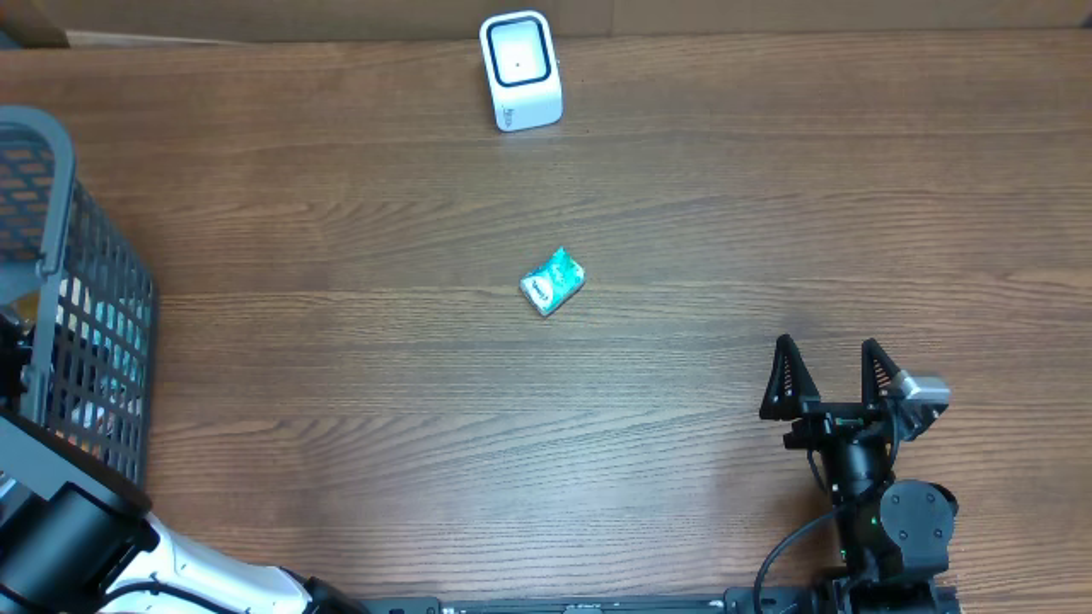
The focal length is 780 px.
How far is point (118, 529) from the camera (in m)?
0.49
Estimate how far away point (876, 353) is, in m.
0.75
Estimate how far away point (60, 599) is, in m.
0.48
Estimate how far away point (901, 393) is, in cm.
72.3
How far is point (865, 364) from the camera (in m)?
0.77
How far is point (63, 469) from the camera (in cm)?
47.2
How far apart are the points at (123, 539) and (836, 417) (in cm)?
55.7
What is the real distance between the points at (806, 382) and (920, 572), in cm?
17.9
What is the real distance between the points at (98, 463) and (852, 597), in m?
0.58
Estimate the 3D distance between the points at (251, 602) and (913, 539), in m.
0.51
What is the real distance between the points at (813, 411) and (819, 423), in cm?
1.6
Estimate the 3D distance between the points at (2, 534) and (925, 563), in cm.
62.2
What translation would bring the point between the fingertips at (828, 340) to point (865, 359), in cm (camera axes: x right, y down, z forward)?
4.2, 1.9, 1.5
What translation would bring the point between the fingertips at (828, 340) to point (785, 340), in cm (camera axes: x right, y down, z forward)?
-4.8, -0.1, -2.1
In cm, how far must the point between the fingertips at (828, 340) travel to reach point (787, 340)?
5.2
